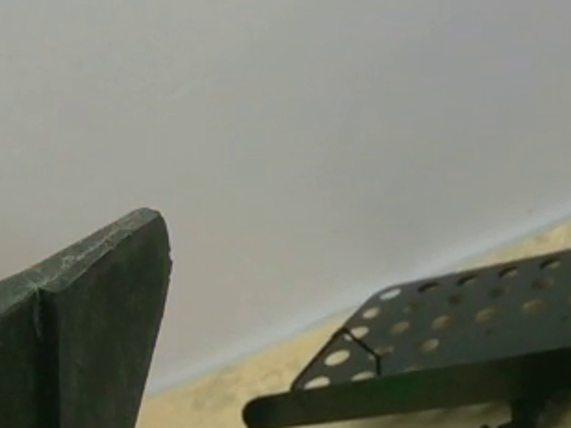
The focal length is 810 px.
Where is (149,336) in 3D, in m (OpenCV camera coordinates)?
(-0.023, 0.021, 0.148)

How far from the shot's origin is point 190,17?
75.6 cm

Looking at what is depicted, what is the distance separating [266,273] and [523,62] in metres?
0.351

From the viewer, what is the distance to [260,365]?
2.858 ft

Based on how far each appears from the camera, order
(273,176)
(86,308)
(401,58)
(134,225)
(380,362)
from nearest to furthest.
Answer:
(86,308), (134,225), (380,362), (401,58), (273,176)

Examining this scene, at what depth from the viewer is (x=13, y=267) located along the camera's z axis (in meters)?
0.909

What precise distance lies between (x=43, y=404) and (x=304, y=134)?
0.702 m

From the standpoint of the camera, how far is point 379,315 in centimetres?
76.7

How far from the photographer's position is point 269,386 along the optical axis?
83.3cm

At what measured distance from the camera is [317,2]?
736mm

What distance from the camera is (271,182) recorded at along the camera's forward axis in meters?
0.831

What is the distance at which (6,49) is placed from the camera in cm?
78.9

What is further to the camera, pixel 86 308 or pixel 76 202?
pixel 76 202

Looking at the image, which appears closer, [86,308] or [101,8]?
[86,308]

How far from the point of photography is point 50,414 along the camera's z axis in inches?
4.32

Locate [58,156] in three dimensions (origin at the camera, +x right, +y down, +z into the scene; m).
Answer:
(-0.220, -0.059, 0.839)

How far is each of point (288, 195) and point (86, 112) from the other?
0.695 ft

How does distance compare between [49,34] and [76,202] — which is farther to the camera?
[76,202]

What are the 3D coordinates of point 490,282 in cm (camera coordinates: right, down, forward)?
(19.0, 6.3, 73.2)

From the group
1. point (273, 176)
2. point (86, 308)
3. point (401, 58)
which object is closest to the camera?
point (86, 308)

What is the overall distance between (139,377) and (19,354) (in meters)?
0.043

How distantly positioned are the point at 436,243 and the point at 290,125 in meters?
0.202

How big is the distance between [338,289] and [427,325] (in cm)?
19.4
